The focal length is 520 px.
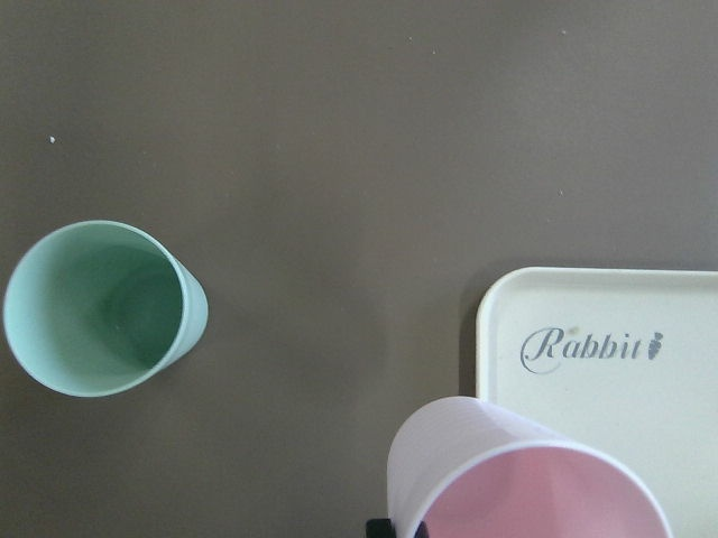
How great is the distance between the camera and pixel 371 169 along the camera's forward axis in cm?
32.1

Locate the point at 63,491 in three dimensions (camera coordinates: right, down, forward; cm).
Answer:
(-16.5, 12.3, 29.0)

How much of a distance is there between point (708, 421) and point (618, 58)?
9.24 inches

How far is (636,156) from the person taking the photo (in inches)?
13.06

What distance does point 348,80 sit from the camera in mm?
327

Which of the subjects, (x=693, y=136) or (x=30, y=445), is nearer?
(x=30, y=445)

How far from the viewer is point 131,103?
1.042 ft

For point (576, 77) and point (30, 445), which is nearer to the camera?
point (30, 445)

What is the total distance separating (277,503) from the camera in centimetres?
29.6

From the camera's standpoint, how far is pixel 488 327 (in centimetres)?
31.0

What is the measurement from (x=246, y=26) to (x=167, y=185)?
112 mm

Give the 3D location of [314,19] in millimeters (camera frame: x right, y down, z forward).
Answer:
(-28, -160, 330)

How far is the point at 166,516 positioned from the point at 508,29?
1.183 ft

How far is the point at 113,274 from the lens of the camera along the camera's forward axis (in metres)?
0.284

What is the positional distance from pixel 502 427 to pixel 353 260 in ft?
0.442

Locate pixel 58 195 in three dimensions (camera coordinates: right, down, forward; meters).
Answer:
(-0.178, -0.045, 0.309)

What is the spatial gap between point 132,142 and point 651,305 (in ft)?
1.084

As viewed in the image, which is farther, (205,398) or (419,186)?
(419,186)

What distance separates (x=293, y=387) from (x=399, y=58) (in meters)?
0.214

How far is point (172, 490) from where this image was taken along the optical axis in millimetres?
293

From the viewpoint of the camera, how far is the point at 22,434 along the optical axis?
0.293 metres
